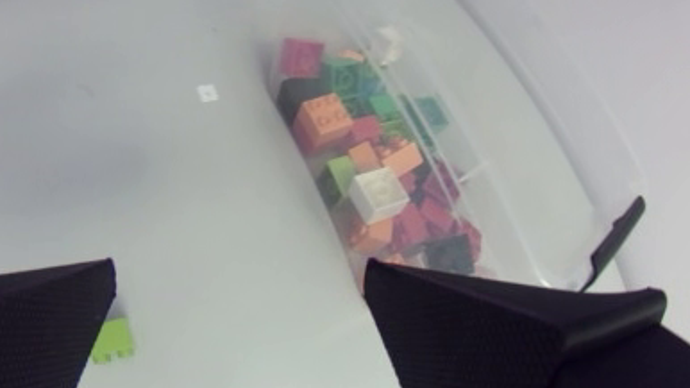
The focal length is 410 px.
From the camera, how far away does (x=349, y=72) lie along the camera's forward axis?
229 millimetres

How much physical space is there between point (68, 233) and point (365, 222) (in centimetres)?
20.7

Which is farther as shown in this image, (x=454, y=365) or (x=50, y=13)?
(x=50, y=13)

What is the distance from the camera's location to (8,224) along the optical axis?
21.6 cm

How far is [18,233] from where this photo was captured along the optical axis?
8.56 inches

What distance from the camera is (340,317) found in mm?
297

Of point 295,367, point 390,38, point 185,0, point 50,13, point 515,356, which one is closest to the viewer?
point 515,356

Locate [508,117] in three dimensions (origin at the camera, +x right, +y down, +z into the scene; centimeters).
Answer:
(14.1, -6.0, 32.0)

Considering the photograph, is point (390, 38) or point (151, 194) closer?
point (390, 38)

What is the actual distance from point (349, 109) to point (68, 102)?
0.760ft

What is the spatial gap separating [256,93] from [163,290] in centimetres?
19.3

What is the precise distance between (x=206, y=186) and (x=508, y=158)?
25.0 centimetres

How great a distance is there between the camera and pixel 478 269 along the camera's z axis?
0.188 meters

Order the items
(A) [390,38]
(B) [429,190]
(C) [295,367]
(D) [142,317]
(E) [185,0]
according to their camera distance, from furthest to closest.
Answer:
(E) [185,0], (C) [295,367], (D) [142,317], (B) [429,190], (A) [390,38]

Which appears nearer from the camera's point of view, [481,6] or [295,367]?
[295,367]

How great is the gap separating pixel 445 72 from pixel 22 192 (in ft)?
1.213

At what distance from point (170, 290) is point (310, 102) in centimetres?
16.6

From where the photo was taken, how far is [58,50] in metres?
0.287

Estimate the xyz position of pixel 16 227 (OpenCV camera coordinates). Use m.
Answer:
(-0.227, 0.029, 0.218)

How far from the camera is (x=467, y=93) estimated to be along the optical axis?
34.6cm

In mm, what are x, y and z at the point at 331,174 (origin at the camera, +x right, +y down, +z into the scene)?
(-10, -14, 296)

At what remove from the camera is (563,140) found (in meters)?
0.287

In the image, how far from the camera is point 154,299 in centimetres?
24.6
